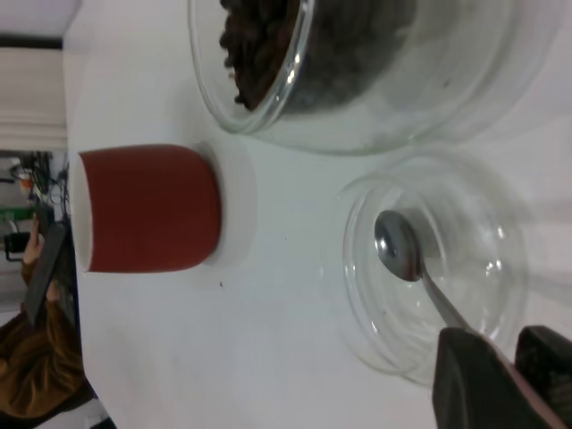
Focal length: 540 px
Find the distance between the spoon and the camera. [centimetres] Roughly is fine. Write numbers in words.

twenty-one centimetres

Distance of the person @ (36,357) relative to the red cup @ (152,209) (centimetres)? Roughly is fine. Write numbers in words.

one hundred eighty-eight centimetres

So which is further, the red cup or the person?

the person

Measured side to side, is the red cup larger than 5.1 centimetres? True or false?

true

